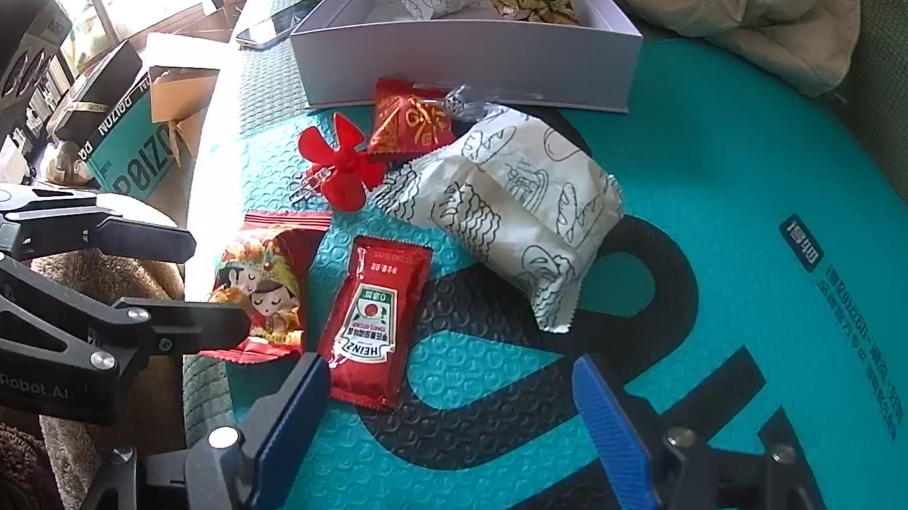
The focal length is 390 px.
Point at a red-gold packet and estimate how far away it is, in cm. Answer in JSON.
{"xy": [409, 119], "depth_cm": 20.0}
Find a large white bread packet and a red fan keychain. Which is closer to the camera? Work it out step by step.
Large white bread packet: pixel (517, 200), depth ≈ 15.1 cm
Red fan keychain: pixel (339, 161), depth ≈ 18.4 cm
Comparison: 15.1 < 18.4
Answer: large white bread packet
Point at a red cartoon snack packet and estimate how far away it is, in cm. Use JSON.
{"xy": [261, 284], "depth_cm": 15.2}
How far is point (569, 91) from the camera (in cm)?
23.1
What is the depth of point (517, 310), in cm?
16.9
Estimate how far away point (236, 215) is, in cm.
19.8
